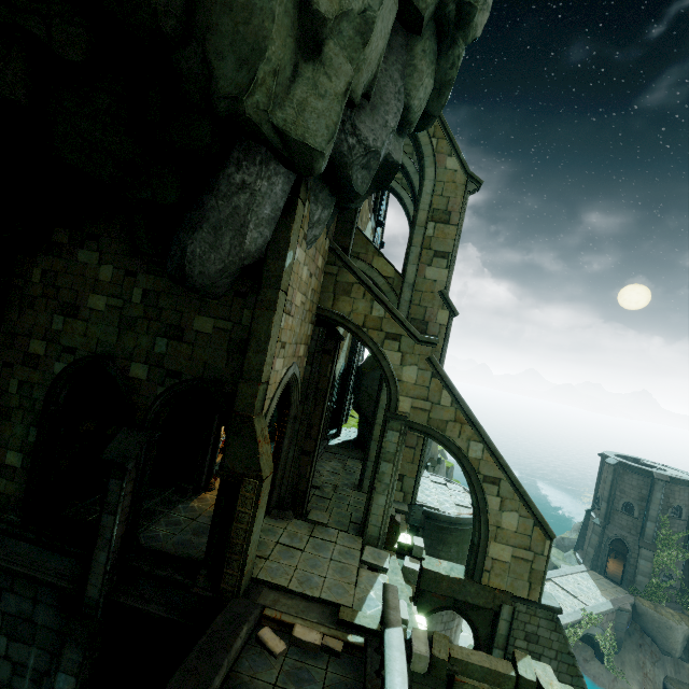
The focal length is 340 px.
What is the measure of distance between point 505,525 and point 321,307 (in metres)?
9.88

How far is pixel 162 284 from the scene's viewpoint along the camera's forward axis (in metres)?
9.34

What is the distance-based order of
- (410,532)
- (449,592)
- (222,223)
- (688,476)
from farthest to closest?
(688,476)
(410,532)
(449,592)
(222,223)

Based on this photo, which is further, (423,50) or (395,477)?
(395,477)

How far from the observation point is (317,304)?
41.7 ft

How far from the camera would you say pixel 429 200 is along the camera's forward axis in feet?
54.0

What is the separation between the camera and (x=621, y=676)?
24547 millimetres

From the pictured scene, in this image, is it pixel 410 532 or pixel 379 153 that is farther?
pixel 410 532

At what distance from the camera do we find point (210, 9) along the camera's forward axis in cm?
673

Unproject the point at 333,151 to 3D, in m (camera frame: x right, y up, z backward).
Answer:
(-0.29, 4.94, -8.81)

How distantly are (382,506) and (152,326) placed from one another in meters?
9.45

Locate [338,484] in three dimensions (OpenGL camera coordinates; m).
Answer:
(-0.29, -6.81, -16.70)

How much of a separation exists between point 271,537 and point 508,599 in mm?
8195

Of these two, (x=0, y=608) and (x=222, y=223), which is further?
(x=0, y=608)

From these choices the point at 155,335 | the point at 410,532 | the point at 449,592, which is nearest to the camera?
the point at 155,335

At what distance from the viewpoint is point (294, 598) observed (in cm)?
901

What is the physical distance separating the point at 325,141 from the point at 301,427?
366 inches

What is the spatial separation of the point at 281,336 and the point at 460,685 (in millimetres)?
9243

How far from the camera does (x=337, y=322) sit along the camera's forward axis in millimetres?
12734

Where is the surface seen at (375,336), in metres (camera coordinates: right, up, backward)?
(1.11, 0.29, -12.48)

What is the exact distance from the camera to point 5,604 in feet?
31.5

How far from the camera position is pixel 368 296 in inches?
494

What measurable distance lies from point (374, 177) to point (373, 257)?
19.3 ft
